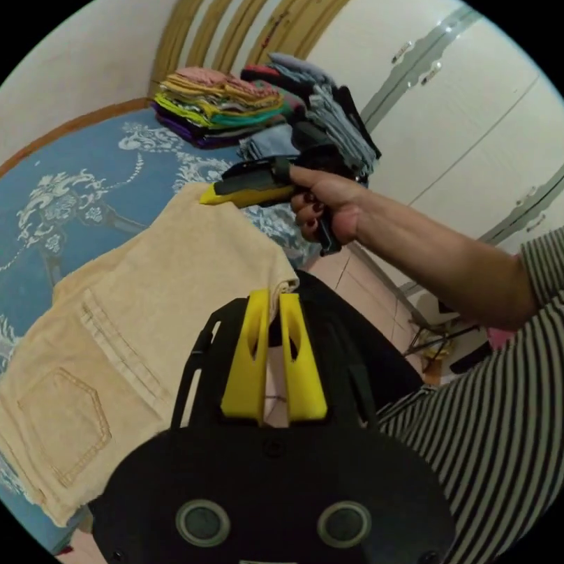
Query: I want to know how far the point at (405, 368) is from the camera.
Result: About 30.3 centimeters
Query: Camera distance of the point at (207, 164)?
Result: About 58.5 centimeters
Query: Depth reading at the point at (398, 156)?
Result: About 110.7 centimeters
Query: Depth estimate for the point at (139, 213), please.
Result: About 39.3 centimeters
